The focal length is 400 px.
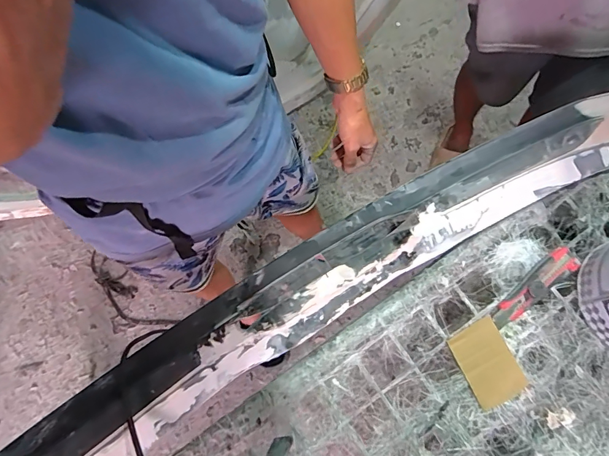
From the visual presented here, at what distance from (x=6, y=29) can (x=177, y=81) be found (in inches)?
7.45

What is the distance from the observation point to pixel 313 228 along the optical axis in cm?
108.7

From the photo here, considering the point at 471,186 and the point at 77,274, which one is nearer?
the point at 471,186

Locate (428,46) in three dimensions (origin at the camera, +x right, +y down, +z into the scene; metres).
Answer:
(0.504, -0.741, 1.600)

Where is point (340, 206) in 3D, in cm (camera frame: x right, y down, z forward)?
(12.8, -7.5, 140.4)

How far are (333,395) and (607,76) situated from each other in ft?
2.600

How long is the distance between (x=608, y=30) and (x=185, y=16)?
0.751 m

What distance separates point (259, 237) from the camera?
137.3 centimetres

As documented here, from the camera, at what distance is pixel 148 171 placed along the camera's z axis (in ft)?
1.142

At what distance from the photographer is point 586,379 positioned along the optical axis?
0.489 m

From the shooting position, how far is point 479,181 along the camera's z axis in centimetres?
51.6

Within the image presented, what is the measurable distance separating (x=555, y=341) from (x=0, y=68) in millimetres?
602

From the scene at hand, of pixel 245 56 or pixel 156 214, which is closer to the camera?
pixel 245 56

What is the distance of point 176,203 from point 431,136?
1.202 m

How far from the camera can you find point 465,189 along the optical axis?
51.5cm

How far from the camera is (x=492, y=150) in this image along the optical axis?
1.770 ft

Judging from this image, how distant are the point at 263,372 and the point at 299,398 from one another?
77.3cm

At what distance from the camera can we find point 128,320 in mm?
1318

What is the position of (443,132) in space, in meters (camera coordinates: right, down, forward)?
(0.517, -0.357, 1.458)

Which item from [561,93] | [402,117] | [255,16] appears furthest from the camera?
[402,117]

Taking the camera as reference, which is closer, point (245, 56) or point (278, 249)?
point (245, 56)

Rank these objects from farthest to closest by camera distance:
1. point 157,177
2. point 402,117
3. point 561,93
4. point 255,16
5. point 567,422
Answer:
1. point 402,117
2. point 561,93
3. point 567,422
4. point 157,177
5. point 255,16

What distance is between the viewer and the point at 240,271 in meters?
1.350
